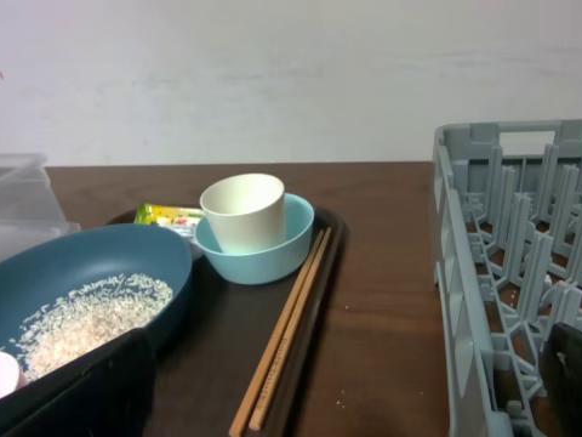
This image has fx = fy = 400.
**Question:** Pulling the dark-blue bowl at column 91, row 255 toward the side edge of the photo it's closest to: right or left?
**Answer:** Left

**Question:** Scanning the photo from its right edge to its left, does the centre come before or after the dark-blue bowl at column 91, row 255?
**Answer:** Before

